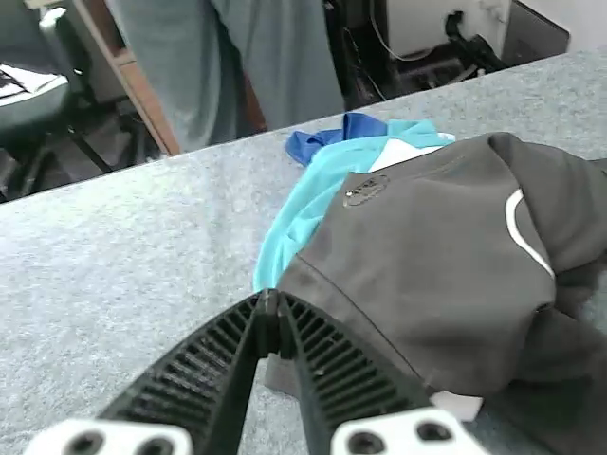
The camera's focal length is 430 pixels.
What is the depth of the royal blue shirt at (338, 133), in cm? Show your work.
Physical span: about 9.7 cm
Endpoints: (288, 153), (376, 119)
Span in pixels = sqrt((376 - 288)^2 + (153 - 119)^2) = 94 px
Depth = focal length * physical span / span in pixels = 430 * 9.7 / 94 = 44.4 cm
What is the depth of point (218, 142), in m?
1.00
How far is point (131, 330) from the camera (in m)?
0.35
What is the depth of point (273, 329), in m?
0.12
